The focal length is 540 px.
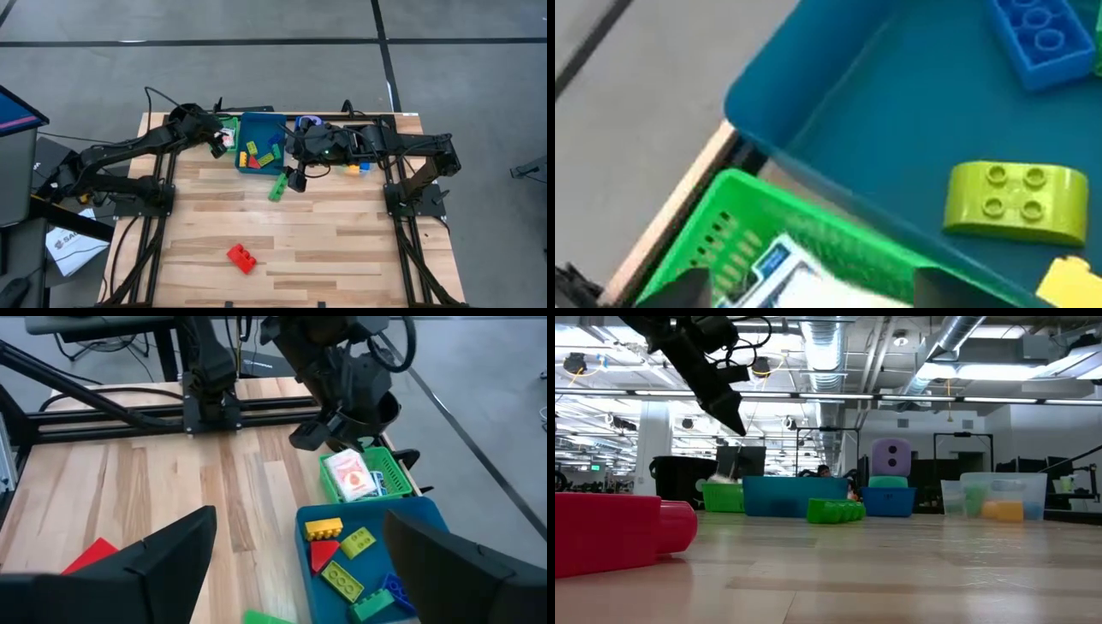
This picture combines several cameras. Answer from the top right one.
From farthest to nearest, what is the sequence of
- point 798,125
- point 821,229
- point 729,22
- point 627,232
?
point 729,22 > point 627,232 > point 798,125 > point 821,229

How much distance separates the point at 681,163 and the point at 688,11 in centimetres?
55.2

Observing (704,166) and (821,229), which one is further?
(704,166)

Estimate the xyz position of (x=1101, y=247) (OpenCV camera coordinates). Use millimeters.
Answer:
(124, 43, 255)

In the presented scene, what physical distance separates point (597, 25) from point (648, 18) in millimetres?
217

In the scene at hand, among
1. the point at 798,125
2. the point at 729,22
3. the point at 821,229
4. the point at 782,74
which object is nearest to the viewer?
the point at 821,229

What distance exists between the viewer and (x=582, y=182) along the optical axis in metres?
1.507

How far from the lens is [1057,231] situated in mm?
245

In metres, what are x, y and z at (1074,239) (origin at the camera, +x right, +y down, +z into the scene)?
(0.109, 0.039, 0.249)

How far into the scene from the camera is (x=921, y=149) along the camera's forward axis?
30.2cm

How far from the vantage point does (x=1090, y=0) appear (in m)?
0.310

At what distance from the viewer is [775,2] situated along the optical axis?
161.3cm

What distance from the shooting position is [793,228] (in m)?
0.261

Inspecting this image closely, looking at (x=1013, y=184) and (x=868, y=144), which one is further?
(x=868, y=144)

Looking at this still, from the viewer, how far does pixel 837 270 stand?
267 mm

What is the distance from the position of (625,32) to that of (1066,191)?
1.742m

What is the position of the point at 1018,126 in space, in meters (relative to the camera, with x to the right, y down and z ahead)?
(0.098, -0.013, 0.293)

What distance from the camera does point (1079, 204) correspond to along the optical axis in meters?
0.253

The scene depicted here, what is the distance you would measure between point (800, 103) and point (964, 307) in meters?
0.238

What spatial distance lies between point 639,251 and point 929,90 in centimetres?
19.8

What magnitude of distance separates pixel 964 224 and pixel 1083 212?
5.2 centimetres

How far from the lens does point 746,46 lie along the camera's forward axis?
1568 mm

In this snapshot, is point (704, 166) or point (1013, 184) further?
point (704, 166)
